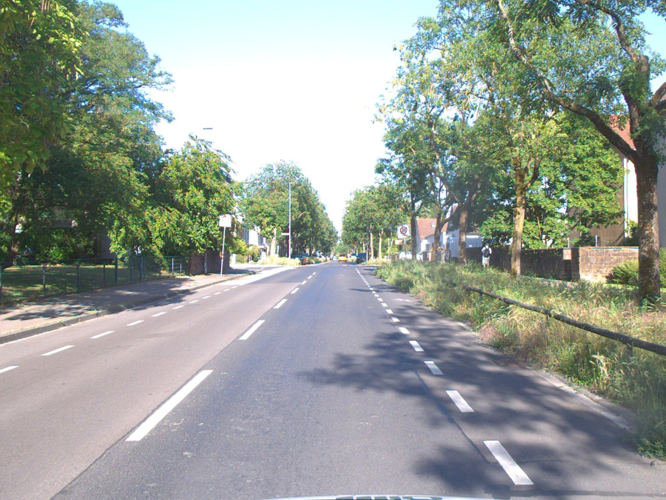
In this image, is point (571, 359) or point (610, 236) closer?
point (571, 359)

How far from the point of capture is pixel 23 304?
17.4 metres

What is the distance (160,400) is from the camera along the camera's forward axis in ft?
21.5

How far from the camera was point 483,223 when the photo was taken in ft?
136

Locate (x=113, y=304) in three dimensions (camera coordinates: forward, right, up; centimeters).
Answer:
(1821, -589, -138)

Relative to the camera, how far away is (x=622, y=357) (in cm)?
720

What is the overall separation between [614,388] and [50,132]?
37.7 ft

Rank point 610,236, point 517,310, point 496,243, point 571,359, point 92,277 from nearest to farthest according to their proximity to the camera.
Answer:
point 571,359
point 517,310
point 92,277
point 610,236
point 496,243

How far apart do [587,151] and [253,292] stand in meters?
25.0

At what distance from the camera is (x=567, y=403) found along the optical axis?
21.5 feet

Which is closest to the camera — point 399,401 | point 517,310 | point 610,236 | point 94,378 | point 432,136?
point 399,401

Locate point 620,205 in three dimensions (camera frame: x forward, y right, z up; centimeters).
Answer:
(4137, 1793, 267)

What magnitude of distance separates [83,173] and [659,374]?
17.5m

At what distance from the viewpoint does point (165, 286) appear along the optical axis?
2698 cm

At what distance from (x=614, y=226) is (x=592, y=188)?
585 centimetres

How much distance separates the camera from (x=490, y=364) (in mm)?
8802

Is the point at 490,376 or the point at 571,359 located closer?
the point at 490,376

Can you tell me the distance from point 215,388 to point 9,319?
29.7ft

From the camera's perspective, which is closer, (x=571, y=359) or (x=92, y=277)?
(x=571, y=359)

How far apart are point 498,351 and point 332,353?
8.51 feet

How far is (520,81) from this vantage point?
1166cm

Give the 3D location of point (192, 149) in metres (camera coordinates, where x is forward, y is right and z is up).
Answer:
(36.78, -7.60, 5.22)

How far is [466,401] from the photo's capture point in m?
6.57
